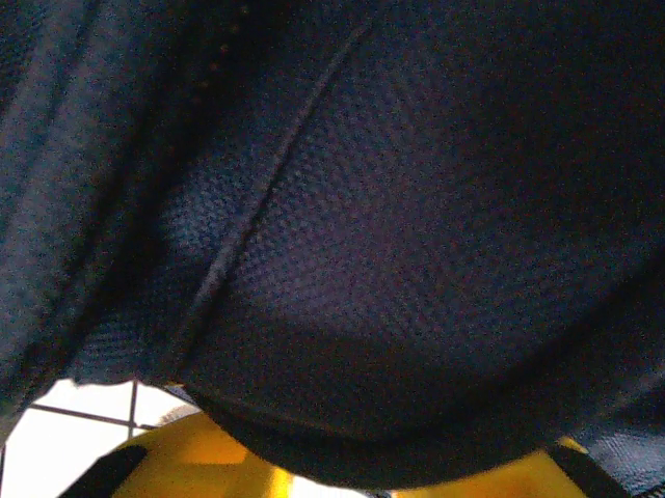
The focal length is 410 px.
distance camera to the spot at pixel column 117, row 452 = 6.3 centimetres.
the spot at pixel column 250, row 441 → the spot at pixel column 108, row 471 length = 2.0 centimetres.
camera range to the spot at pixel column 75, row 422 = 29.1 centimetres.
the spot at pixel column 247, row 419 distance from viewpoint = 6.1 centimetres.
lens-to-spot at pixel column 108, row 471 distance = 5.8 centimetres.
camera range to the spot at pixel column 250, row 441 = 6.2 centimetres.
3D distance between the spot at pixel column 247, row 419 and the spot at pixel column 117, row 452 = 2.2 centimetres.
